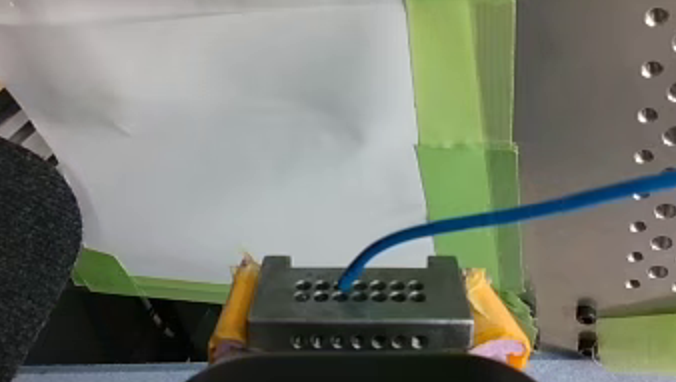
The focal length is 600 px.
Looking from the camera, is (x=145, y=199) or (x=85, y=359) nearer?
(x=145, y=199)

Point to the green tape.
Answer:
(463, 99)

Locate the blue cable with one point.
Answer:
(565, 201)

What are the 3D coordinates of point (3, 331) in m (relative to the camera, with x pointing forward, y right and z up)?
(0.342, -0.189, -0.079)

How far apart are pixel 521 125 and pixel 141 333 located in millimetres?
695

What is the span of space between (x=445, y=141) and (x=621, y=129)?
0.070m

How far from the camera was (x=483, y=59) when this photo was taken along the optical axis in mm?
230

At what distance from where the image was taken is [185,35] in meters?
0.279

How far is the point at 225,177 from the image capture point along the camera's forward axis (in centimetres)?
33.6

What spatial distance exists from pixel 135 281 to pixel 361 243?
0.205m

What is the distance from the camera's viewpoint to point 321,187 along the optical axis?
0.312 metres

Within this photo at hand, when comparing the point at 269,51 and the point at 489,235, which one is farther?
the point at 489,235

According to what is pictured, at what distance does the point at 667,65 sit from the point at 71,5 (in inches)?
10.43

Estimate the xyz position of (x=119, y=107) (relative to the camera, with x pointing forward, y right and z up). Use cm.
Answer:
(33.6, -12.1, 4.6)

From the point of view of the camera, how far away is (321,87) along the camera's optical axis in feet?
0.875

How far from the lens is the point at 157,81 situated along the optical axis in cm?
30.9

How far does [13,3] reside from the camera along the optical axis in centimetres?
31.6

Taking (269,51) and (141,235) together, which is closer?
(269,51)

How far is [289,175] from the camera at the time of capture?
0.315 meters
